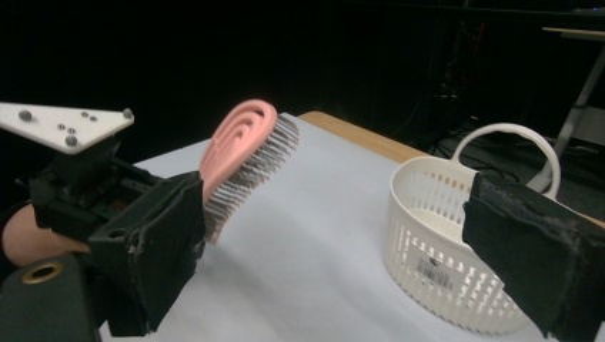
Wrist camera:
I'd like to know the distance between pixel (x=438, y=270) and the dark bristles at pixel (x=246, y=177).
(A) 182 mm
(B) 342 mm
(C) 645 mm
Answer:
A
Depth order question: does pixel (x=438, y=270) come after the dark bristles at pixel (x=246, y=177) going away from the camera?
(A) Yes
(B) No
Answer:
A
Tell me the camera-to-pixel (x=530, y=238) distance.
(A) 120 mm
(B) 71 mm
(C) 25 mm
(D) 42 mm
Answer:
B
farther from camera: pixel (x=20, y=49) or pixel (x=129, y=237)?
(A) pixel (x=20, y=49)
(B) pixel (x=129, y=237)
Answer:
A
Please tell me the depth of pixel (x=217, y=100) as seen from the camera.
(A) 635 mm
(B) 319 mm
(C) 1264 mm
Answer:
C
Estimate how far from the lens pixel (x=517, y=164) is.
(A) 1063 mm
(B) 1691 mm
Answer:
B
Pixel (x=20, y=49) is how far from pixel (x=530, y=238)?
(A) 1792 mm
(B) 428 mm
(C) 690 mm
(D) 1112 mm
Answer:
D
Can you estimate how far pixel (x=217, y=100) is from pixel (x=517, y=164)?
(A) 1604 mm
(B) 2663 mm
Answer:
A
